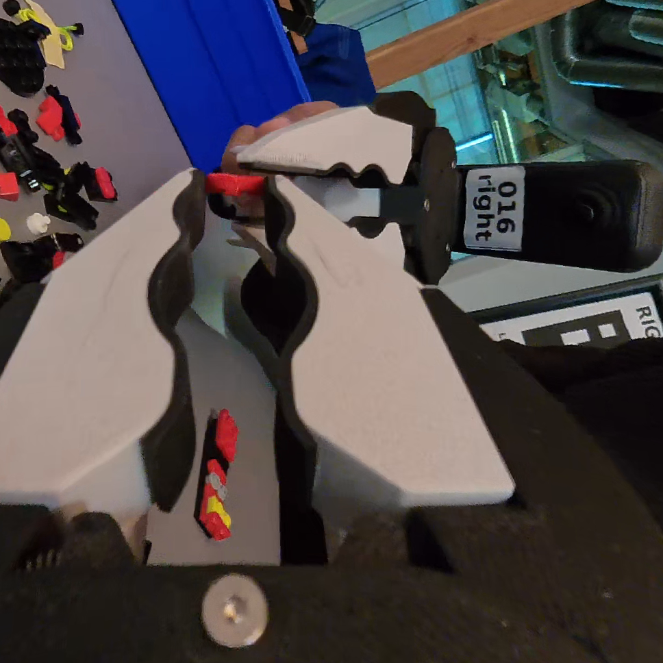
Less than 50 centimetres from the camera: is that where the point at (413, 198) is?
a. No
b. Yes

b

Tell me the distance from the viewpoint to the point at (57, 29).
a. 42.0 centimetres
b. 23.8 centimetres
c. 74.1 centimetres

b

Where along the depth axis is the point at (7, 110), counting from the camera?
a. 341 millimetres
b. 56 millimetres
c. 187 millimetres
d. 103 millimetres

c

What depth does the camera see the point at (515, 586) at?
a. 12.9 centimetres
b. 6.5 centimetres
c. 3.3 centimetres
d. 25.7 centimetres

b

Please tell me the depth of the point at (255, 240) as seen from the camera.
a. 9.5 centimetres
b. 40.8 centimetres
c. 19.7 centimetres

c

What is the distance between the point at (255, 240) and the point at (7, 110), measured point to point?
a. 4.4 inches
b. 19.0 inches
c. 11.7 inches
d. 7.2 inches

a

